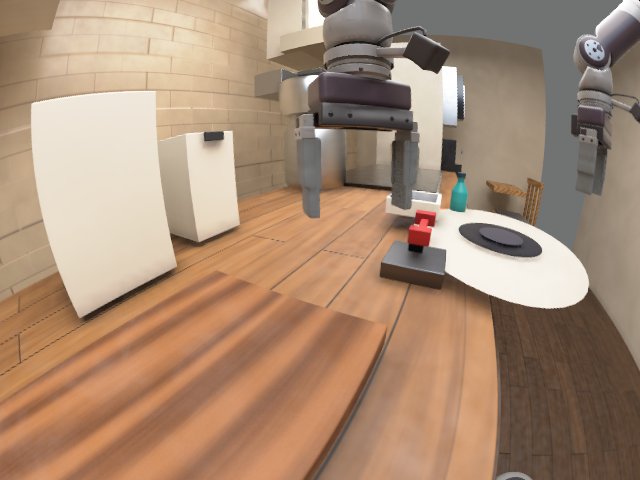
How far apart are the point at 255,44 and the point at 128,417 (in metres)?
1.85

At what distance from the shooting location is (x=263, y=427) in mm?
131

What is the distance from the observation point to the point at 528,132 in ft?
6.64

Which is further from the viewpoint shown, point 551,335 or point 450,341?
point 551,335

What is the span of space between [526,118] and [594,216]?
4.600 ft

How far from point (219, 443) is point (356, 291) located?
27.1 cm

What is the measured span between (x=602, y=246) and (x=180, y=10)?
12.936 feet

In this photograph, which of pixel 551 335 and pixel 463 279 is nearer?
pixel 463 279

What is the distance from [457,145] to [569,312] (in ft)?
7.09

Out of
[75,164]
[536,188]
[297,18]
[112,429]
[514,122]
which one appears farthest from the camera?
[514,122]

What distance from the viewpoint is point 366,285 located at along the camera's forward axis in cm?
36.8

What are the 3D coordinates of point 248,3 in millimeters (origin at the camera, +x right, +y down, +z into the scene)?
(-466, -1542, 1090)

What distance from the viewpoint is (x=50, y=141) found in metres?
0.17

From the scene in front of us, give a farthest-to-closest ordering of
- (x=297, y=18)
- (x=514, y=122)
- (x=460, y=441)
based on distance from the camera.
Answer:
(x=514, y=122), (x=297, y=18), (x=460, y=441)

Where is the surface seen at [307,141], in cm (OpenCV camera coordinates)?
(-1.1, -8.5, 20.8)

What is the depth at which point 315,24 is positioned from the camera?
101.9cm

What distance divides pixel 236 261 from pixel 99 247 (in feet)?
0.80

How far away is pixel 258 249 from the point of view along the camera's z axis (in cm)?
49.4

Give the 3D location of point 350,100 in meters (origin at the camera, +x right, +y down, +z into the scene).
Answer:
(0.026, -0.121, 0.196)

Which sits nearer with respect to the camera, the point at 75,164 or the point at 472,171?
the point at 75,164

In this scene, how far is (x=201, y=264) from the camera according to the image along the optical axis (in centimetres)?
43.0

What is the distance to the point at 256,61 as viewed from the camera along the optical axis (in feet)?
4.38

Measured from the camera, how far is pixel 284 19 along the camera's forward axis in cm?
99.7
